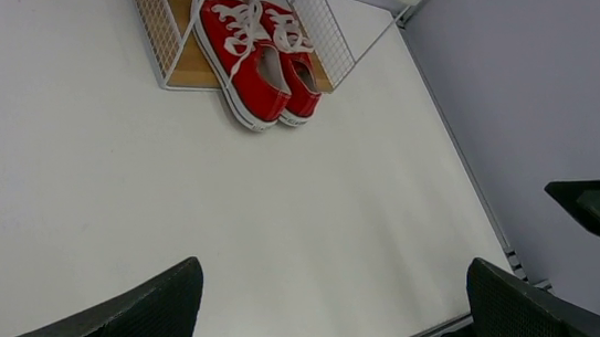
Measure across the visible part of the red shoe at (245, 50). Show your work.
True size ~ 8.9 cm
Opposite edges: (212, 67), (271, 38)
Size in the image = sqrt((271 - 212)**2 + (67 - 38)**2) = 66 px
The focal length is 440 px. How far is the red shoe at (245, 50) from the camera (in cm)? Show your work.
Distance from the camera = focal length * true size / size in the image = 440 * 8.9 / 66 = 59.3 cm
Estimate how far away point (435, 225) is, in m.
0.779
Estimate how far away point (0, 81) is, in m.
0.448
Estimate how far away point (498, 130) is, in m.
0.965
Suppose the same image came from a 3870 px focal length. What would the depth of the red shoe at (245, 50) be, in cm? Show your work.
Distance from the camera = focal length * true size / size in the image = 3870 * 8.9 / 66 = 521.9 cm
